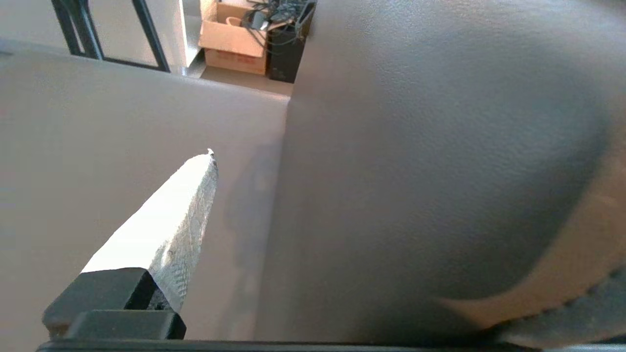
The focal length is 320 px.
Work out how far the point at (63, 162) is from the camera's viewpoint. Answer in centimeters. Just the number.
32.9
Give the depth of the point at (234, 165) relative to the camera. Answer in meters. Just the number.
0.379
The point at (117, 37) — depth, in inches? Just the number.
50.8
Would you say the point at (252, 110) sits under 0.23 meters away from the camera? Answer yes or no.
no
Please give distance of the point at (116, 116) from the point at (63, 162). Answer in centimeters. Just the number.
8.3
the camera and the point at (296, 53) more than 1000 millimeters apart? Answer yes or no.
yes
